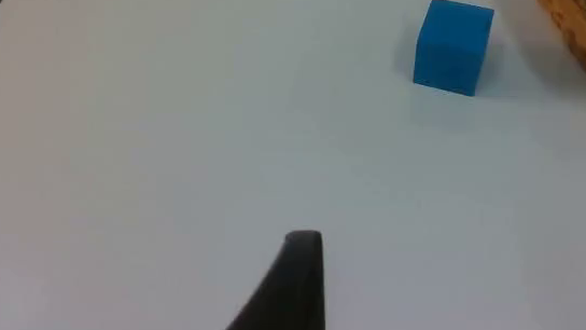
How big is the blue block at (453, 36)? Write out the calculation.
True size ~ 6.8 cm
Edge pixels: (441, 89), (461, 4)
Size in the image = sqrt((461 - 441)**2 + (89 - 4)**2) = 87 px
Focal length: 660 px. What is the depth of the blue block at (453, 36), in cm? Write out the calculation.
Distance = focal length * true size / size in the image = 660 * 6.8 / 87 = 51.6 cm
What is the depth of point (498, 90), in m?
0.52
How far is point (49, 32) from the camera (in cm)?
57.1
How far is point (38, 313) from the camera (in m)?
0.40
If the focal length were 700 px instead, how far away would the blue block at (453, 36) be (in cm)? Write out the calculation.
Distance = focal length * true size / size in the image = 700 * 6.8 / 87 = 54.7 cm
